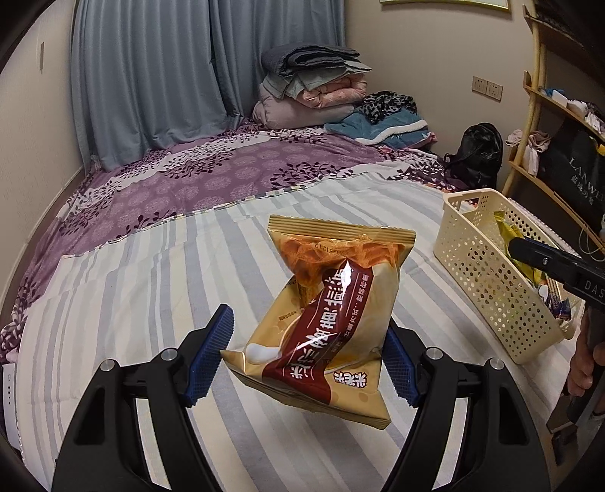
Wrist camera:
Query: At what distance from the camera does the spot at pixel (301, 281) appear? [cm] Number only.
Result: 10.6
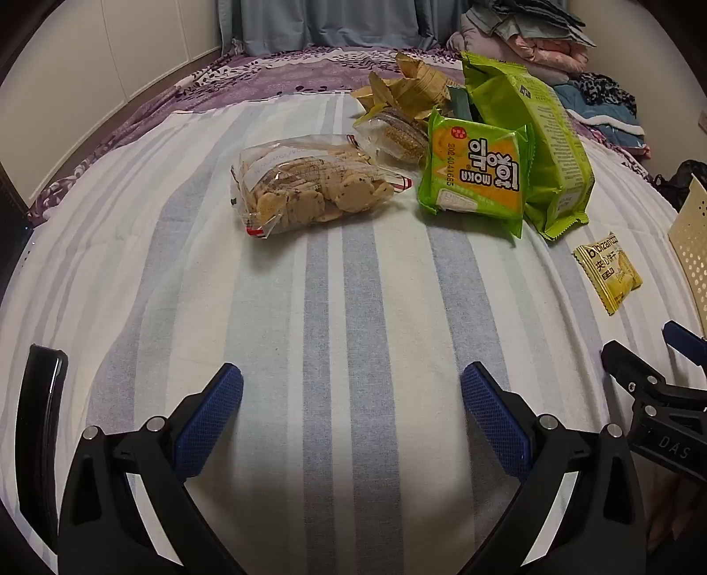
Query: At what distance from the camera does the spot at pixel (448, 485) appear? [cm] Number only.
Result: 8.4
